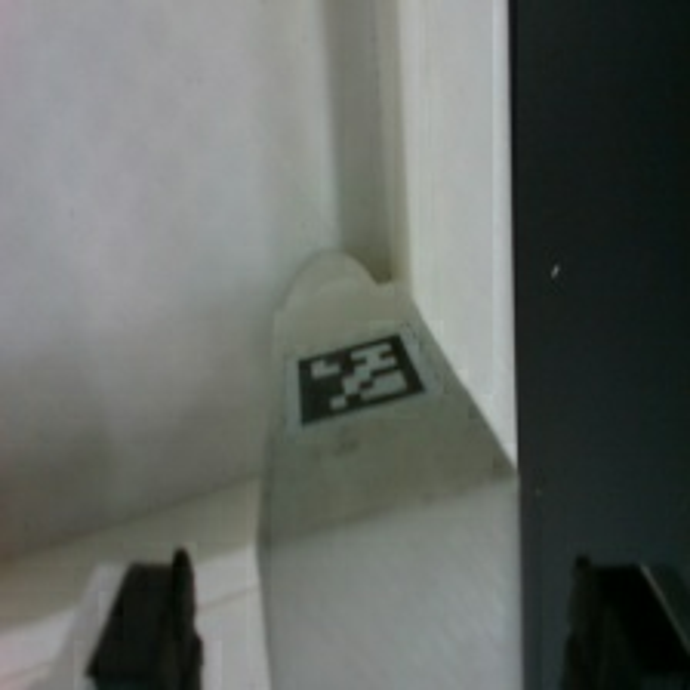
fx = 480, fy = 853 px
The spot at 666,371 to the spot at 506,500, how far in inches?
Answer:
It's about 5.7 inches.
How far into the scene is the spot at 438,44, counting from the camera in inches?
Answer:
4.5 inches from the camera.
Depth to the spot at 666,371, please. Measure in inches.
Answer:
About 6.7 inches from the camera.
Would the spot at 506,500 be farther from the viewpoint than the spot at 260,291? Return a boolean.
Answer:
false
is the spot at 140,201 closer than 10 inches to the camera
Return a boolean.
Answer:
true
